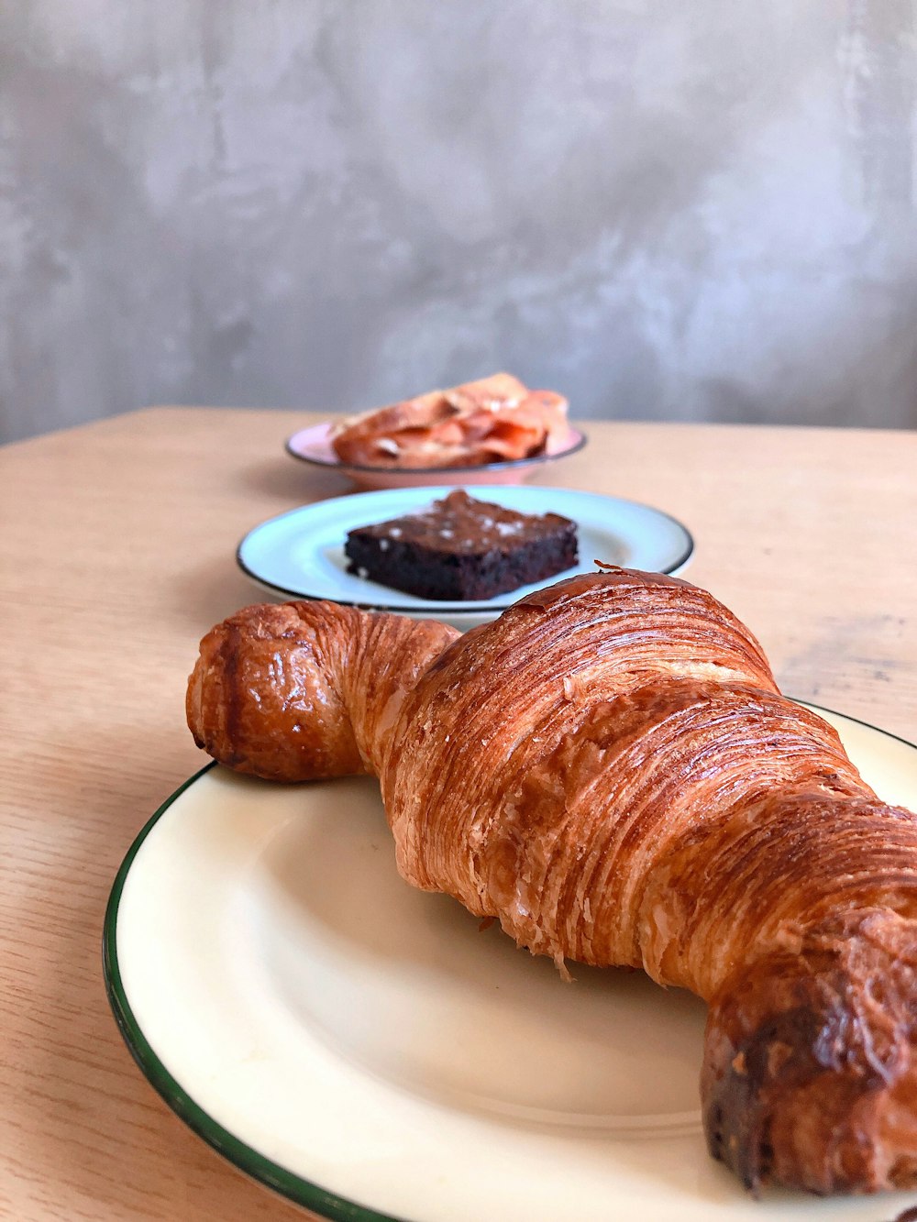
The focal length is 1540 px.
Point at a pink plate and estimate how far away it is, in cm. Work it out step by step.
Pixel: (421, 477)
Opposite edges: (289, 452), (575, 452)
Size in pixels = 575 − 289 = 286 px
Real size ≈ 16.1 cm
Distance from the camera = focal length × real size ÷ size in pixels = 1540 × 16.1 ÷ 286 = 86.7 cm
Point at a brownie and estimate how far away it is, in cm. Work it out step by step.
Pixel: (461, 549)
Opposite edges: (347, 554), (574, 544)
Size in pixels = √((574 − 347)² + (554 − 544)²) = 227 px
Real size ≈ 10.2 cm
Distance from the camera = focal length × real size ÷ size in pixels = 1540 × 10.2 ÷ 227 = 69.2 cm
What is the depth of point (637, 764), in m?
0.430
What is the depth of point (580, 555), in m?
0.736
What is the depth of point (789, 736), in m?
0.440
